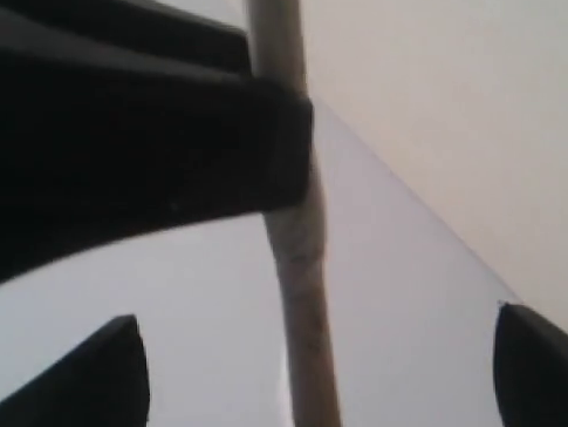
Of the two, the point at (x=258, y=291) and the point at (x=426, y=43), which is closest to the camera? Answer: The point at (x=426, y=43), I think.
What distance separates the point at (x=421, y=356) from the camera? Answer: Maybe 16.7 inches.
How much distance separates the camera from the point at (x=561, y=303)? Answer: About 15.8 inches.
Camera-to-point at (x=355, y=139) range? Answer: The depth is 20.1 inches.
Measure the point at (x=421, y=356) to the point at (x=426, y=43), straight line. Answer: Just about 8.7 inches.
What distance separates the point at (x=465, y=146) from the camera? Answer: 15.2 inches or so.
